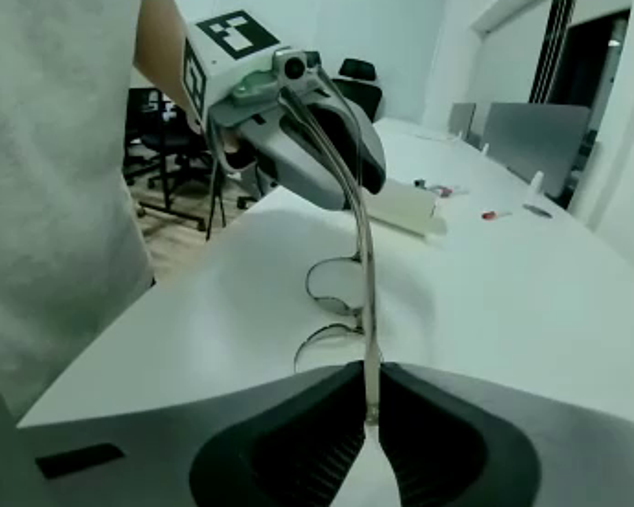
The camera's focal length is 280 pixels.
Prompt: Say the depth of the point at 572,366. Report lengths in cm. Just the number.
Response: 15.6

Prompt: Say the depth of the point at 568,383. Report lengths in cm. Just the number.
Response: 14.5

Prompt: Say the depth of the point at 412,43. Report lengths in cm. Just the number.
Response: 209.8

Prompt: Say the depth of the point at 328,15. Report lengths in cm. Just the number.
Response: 217.0

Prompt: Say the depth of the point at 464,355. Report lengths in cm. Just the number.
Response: 17.4

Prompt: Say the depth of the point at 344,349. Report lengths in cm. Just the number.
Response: 17.9

